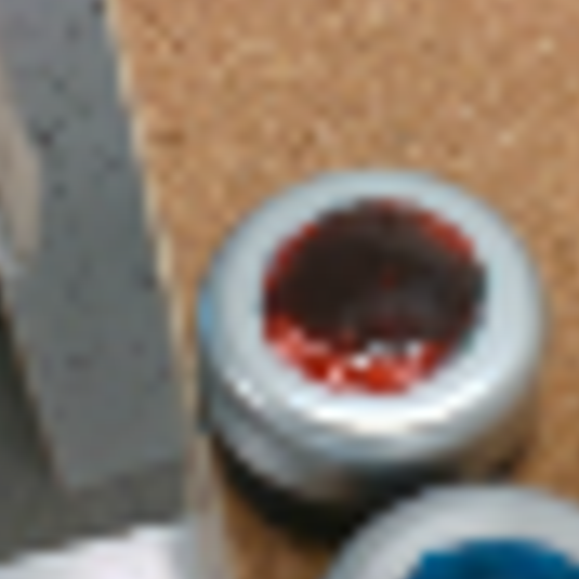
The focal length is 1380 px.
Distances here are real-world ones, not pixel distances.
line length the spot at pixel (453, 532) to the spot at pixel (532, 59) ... 155 millimetres
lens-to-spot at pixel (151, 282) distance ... 1412 millimetres
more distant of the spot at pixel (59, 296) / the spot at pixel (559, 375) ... The spot at pixel (59, 296)
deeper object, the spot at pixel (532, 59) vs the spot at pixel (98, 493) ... The spot at pixel (98, 493)
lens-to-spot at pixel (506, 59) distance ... 346 millimetres
